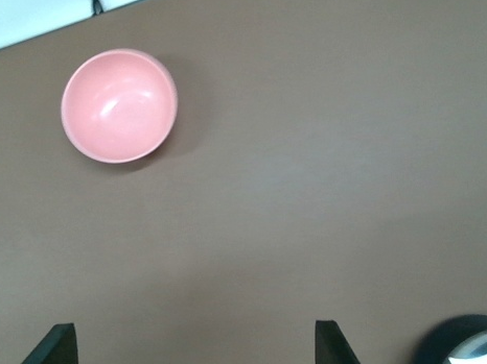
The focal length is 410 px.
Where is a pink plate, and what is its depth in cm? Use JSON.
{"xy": [119, 97], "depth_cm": 51.1}
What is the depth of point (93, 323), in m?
0.49
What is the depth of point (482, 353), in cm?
39.6
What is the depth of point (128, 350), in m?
0.49
